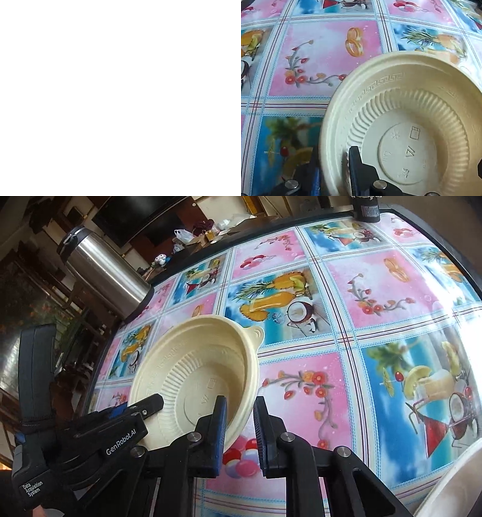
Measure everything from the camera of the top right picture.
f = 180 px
Question: Which is farther away in this picture, the point at (421, 17) or the cream bowl at (412, 135)?
Answer: The point at (421, 17)

Question: How far would I have to move to get from the cream bowl at (412, 135) to the point at (360, 160) in a straight line in m? No need to be exact.
Answer: 0.07 m

Question: please estimate depth for the point at (280, 174)
[m] No need to be exact.
Answer: 0.13 m

Question: Depth estimate for the point at (360, 160), please. [m] No need to be exact.
Answer: 0.10 m

Question: Which is nearer to us in this shot, the point at (431, 7) or the point at (333, 159)?
Answer: The point at (333, 159)

